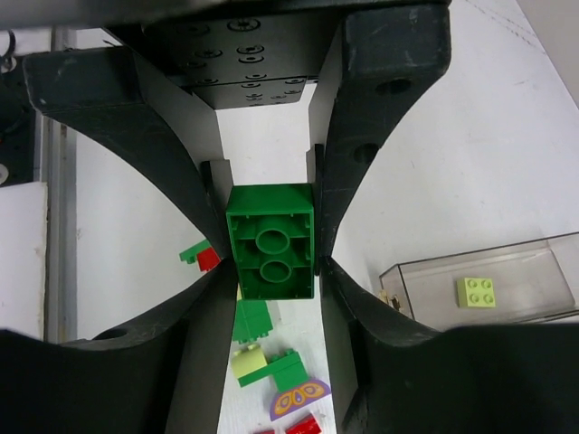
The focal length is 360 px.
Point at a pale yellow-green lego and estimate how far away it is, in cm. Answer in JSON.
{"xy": [475, 291], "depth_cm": 39.1}
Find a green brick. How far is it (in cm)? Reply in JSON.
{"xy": [270, 217], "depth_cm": 13.8}
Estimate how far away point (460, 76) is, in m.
0.523
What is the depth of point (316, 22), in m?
0.073
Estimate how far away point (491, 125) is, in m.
0.495
